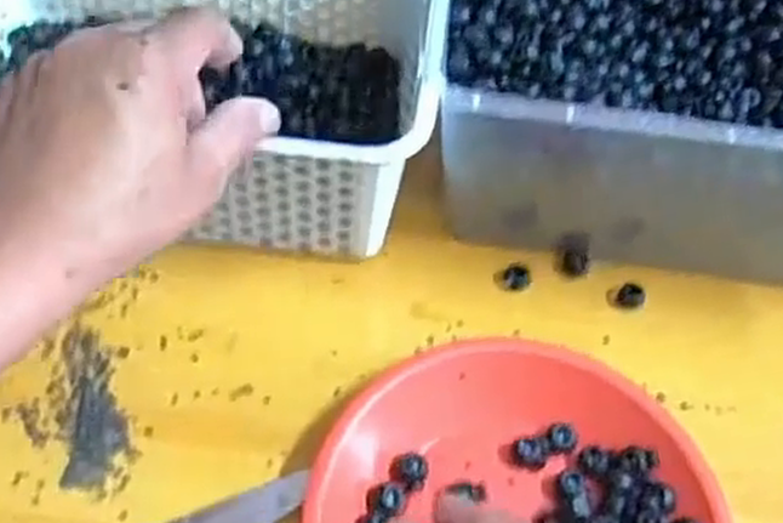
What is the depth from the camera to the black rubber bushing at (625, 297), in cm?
55.8
